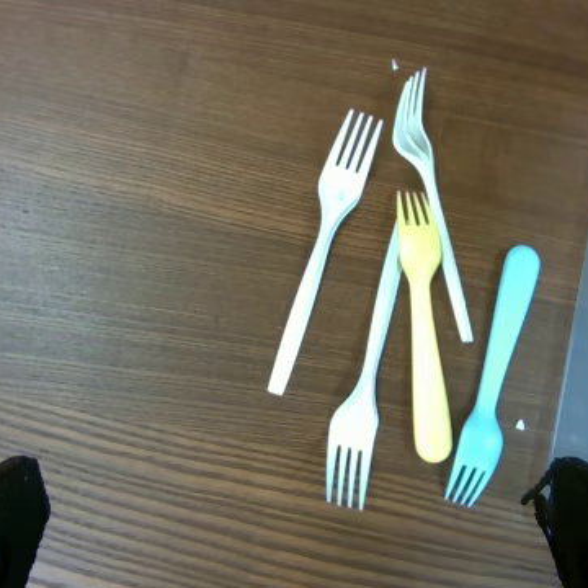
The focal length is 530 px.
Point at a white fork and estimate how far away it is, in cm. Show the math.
Pixel: (343, 177)
Endpoints: (271, 392), (364, 115)
Span in pixels = √((364 − 271)² + (392 − 115)²) = 292 px
Real span ≈ 17.6 cm
Distance = focal length × real span / span in pixels = 530 × 17.6 / 292 = 31.9 cm
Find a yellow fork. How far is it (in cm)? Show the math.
Pixel: (420, 237)
Endpoints: (416, 193), (436, 460)
Span in pixels = √((436 − 416)² + (460 − 193)²) = 268 px
Real span ≈ 15.6 cm
Distance = focal length × real span / span in pixels = 530 × 15.6 / 268 = 30.9 cm
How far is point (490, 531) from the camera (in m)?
0.298
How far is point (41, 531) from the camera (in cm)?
9.6
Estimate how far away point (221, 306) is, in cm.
30.4
